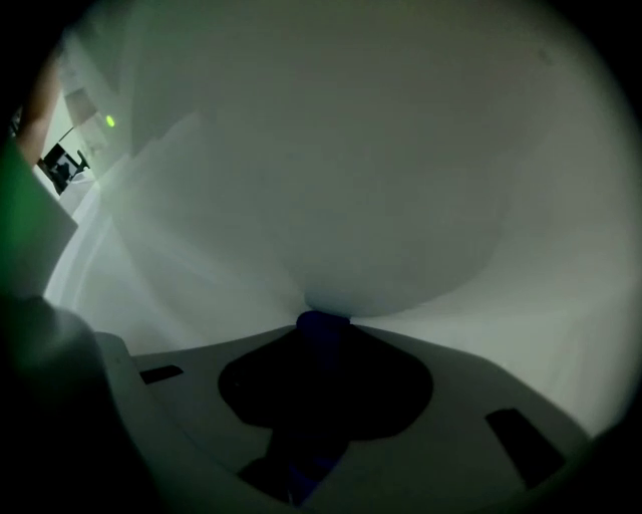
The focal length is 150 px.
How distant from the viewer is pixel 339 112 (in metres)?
0.056

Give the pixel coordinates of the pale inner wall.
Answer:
(350, 152)

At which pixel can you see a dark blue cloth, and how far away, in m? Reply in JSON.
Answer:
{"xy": [319, 324], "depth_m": 0.103}
